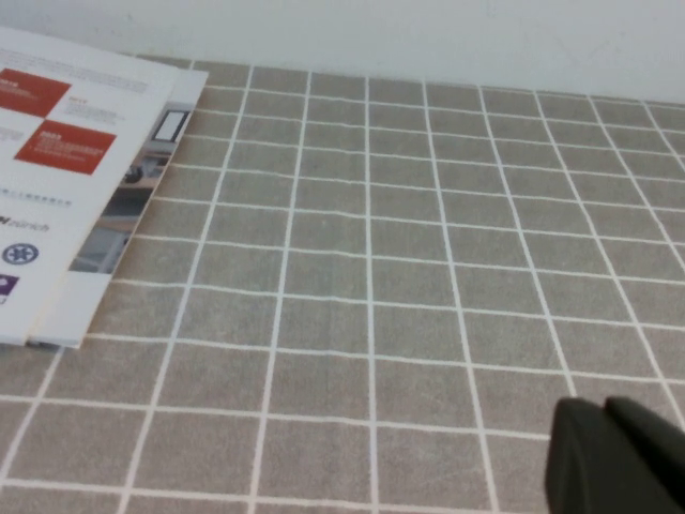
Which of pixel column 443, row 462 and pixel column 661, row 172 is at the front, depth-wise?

pixel column 443, row 462

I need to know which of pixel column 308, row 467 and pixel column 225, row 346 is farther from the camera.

pixel column 225, row 346

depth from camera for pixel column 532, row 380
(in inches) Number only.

13.0

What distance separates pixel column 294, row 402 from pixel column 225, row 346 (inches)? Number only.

1.9

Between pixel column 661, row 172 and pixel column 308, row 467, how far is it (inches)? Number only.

15.1

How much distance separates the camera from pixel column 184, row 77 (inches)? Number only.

20.3

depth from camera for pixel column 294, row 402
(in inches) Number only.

11.9

